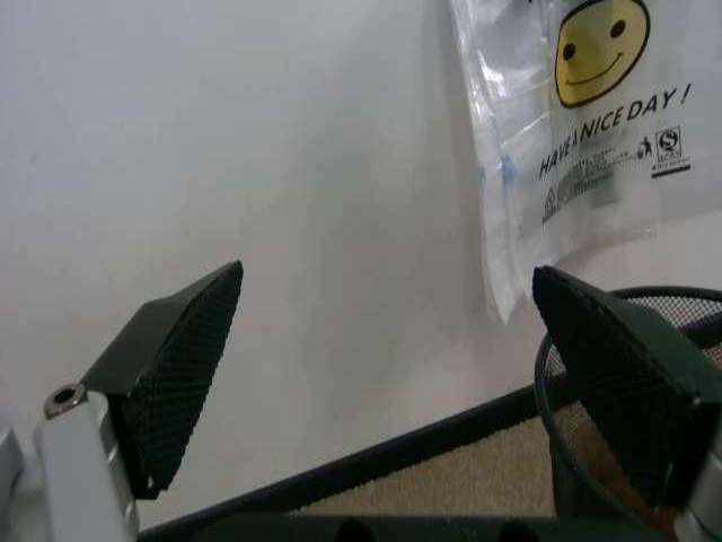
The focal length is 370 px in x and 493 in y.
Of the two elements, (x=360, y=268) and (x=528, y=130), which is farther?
(x=360, y=268)

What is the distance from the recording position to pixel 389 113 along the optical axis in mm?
441

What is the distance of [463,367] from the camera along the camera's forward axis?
1.869 ft

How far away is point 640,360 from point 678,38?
18.91 inches

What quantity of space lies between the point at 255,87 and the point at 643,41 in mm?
439

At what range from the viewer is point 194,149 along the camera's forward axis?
424mm

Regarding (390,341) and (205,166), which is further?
(390,341)

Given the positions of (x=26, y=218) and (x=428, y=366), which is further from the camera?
(x=428, y=366)

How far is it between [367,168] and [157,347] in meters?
0.396

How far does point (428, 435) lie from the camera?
1.940 feet

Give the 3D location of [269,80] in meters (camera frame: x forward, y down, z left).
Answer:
(0.413, -0.163, 0.101)

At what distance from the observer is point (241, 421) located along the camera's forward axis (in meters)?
0.548

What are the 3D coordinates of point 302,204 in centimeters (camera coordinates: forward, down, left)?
(46.1, -6.5, 7.0)

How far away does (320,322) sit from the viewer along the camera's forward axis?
51.4cm

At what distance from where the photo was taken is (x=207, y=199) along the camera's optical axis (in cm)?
44.4

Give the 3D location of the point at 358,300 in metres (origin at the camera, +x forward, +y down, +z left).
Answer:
(0.512, 0.028, 0.001)

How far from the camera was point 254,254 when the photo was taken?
472 millimetres

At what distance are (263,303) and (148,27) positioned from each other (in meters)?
0.266

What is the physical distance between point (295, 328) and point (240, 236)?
12.0 centimetres

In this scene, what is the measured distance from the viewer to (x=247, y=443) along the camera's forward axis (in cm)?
56.1

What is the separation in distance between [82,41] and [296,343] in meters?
0.352
